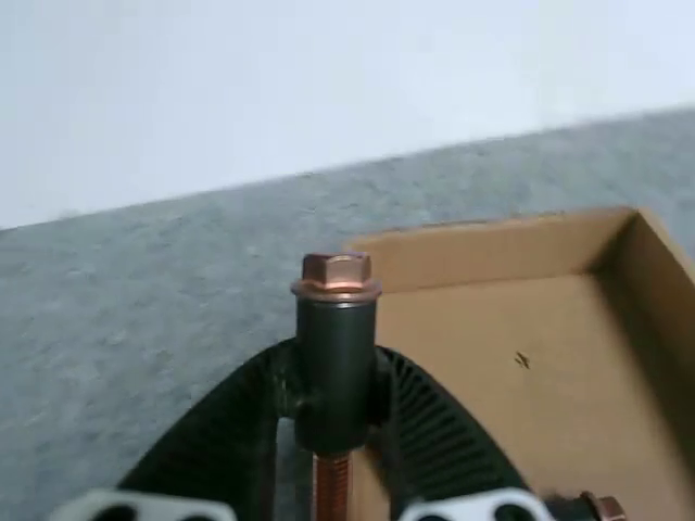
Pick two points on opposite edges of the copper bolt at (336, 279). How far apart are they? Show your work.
Actual size: about 1.0 cm
Edge pixels: (336, 253), (336, 301)
Size in pixels = 301 - 253 = 48 px
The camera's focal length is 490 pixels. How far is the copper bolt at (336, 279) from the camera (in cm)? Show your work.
Distance = focal length * actual size / size in pixels = 490 * 1.0 / 48 = 10.2 cm
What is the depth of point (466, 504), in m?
0.07
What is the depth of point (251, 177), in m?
0.41
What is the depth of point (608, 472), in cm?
18.6
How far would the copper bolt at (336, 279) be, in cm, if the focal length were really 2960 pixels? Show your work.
Distance = focal length * actual size / size in pixels = 2960 * 1.0 / 48 = 61.7 cm
